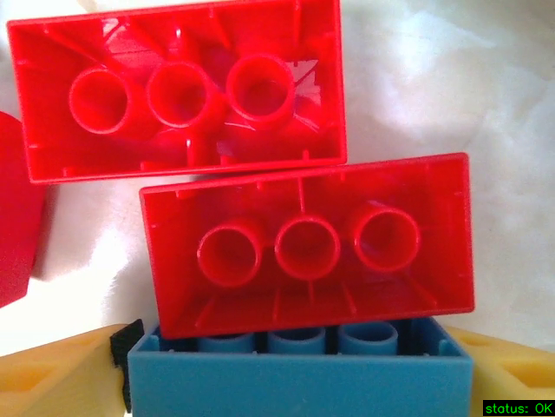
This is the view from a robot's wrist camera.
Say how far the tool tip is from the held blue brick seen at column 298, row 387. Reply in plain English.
From the end effector fingertips to the held blue brick seen at column 298, row 387 it is 3 centimetres.
